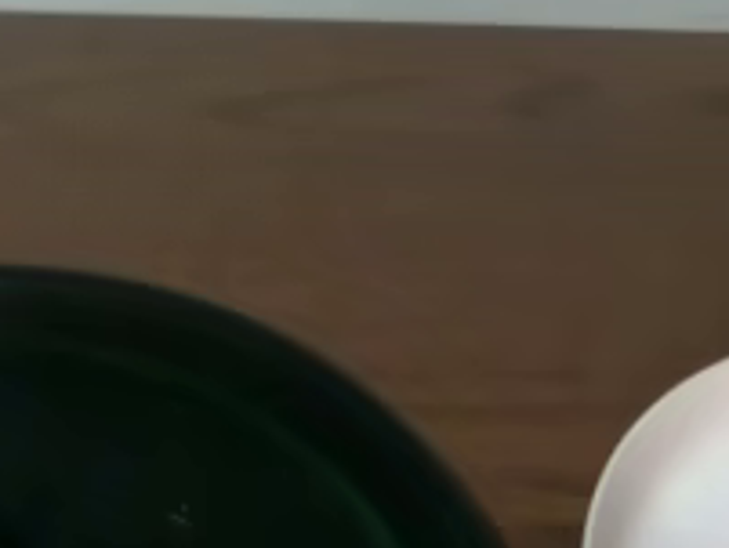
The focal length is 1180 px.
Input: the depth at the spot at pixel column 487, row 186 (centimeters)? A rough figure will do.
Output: Maybe 48 centimeters.
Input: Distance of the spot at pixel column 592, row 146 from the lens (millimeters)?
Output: Estimated at 504 millimeters.
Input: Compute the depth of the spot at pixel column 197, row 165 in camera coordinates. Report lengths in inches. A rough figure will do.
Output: Approximately 20 inches.
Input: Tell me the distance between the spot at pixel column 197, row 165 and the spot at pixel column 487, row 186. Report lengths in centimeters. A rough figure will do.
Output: Approximately 12 centimeters.
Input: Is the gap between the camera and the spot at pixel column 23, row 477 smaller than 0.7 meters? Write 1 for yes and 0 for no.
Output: 1
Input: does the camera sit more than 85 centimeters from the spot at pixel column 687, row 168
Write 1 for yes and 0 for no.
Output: 0
